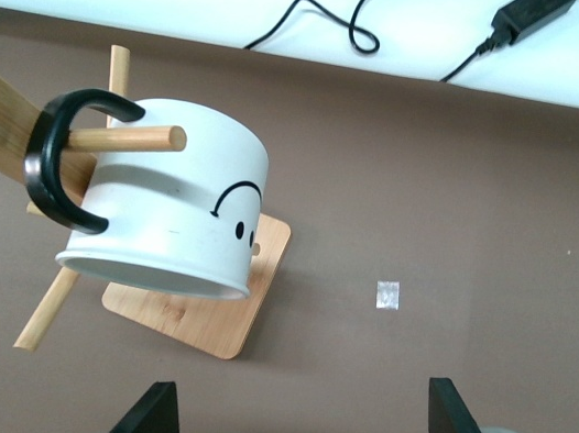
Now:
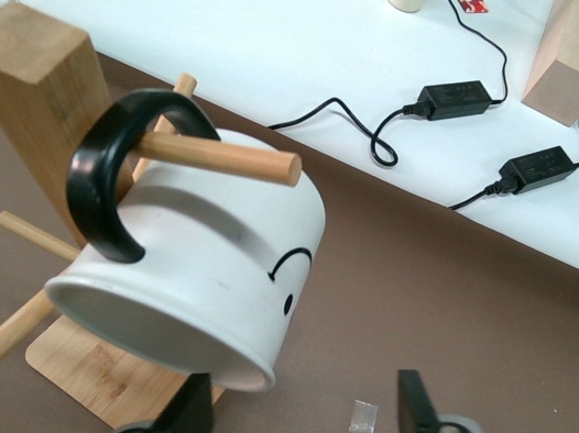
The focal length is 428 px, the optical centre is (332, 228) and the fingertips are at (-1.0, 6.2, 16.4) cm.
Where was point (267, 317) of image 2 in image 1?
[219, 245]
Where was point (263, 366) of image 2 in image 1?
[228, 283]
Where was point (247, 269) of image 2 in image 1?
[190, 214]
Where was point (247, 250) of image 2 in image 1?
[186, 199]
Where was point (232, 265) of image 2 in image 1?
[177, 214]
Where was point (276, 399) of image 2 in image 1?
[309, 294]
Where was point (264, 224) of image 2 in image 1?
[197, 174]
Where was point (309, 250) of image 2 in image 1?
[250, 180]
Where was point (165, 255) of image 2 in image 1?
[124, 220]
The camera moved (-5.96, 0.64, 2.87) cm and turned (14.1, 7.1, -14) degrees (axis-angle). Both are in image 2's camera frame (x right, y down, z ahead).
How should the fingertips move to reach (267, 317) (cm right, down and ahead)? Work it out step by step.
Same point in image 1: (219, 245)
Lens distortion: small
Without the rotation = (219, 245) rotated by (-14.1, -7.1, 14) degrees = (141, 318)
Shift in x = 141 - 267 = -126 px
Pixels from centre = 141 - 332 = -191 px
Depth = (focal length * move right - pixels from centre * move ahead) / shift = (428 * (-5.96) - (-191) * 2.87) / (-126) = (-2550.88 - (-548.17)) / (-126) = -2002.71 / (-126) = 15.9 cm
Right of the camera = (x - centre x) * depth / focal length = (267 - 332) * 15.9 / 428 = -2.4 cm
Down from the camera = (y - centre y) * depth / focal length = (317 - 228) * 15.9 / 428 = 3.3 cm
Offset = (right, down, depth) - fingertips = (-2.4, 3.3, 15.9) - (-1.0, 6.2, 16.4) = (-1.4, -2.9, -0.5) cm
If I closed now, would that point be between the fingertips? no
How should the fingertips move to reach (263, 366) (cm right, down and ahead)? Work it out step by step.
Same point in image 1: (228, 283)
Lens distortion: small
Without the rotation = (228, 283) rotated by (-14.1, -7.1, 14) degrees = (137, 362)
Shift in x = 137 - 263 = -126 px
Pixels from centre = 137 - 332 = -195 px
Depth = (focal length * move right - pixels from centre * move ahead) / shift = (428 * (-5.96) - (-195) * 2.87) / (-126) = (-2550.88 - (-559.65)) / (-126) = -1991.23 / (-126) = 15.8 cm
Right of the camera = (x - centre x) * depth / focal length = (263 - 332) * 15.8 / 428 = -2.5 cm
Down from the camera = (y - centre y) * depth / focal length = (366 - 228) * 15.8 / 428 = 5.1 cm
Offset = (right, down, depth) - fingertips = (-2.5, 5.1, 15.8) - (-1.0, 6.2, 16.4) = (-1.5, -1.1, -0.6) cm
If I closed now, would that point be between the fingertips? maybe
